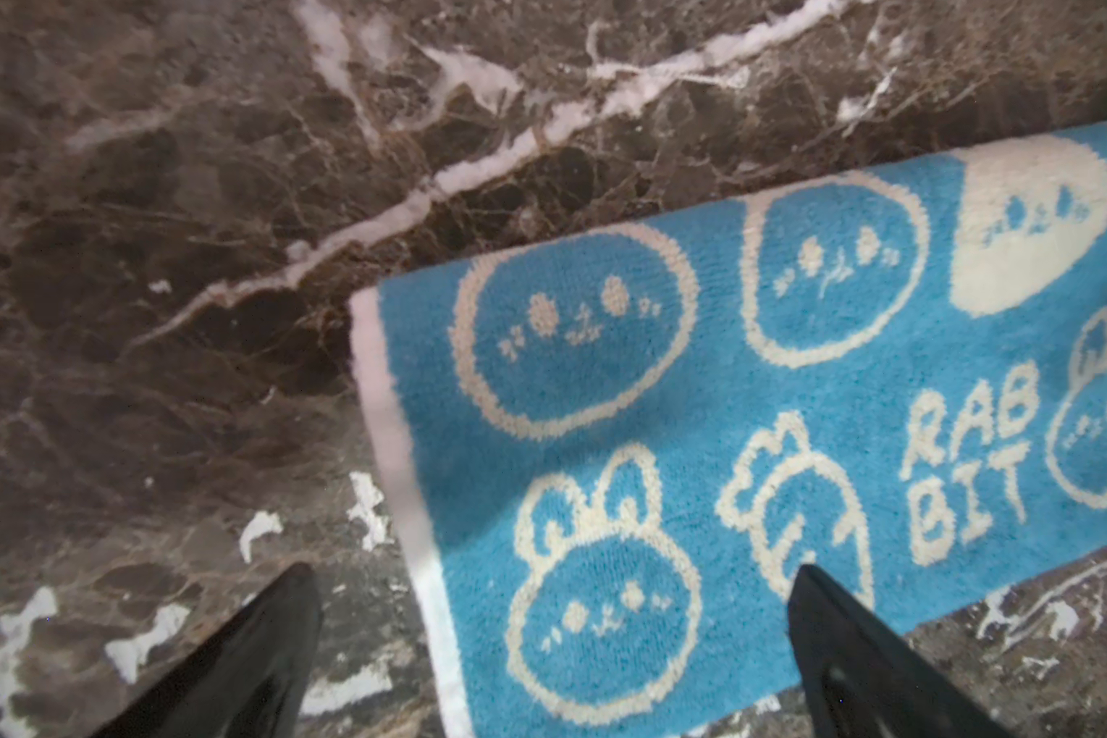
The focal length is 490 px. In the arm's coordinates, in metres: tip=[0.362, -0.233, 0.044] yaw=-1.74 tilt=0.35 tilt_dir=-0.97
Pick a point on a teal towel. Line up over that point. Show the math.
Teal towel: pixel (811, 407)
Where the gripper would land: (524, 534)
Offset right in the picture ≈ 0.077 m
Offset up in the picture ≈ 0.020 m
Picture right, in the arm's axes = (cos(yaw), sin(yaw)) = (cos(-1.74), sin(-1.74)) = (-0.168, -0.986)
Picture up, in the arm's axes = (-sin(yaw), cos(yaw)) = (0.986, -0.168)
Move = offset right · picture right + offset up · picture up = 0.077 · (-0.168, -0.986) + 0.020 · (0.986, -0.168) = (0.007, -0.079) m
New position = tip + move = (0.362, -0.233) + (0.007, -0.079) = (0.369, -0.312) m
Distance to move = √(0.007² + (-0.079)²) = 0.079 m
Lined up before moving (within 0.02 m)? 0.079 ≥ 0.02, so no
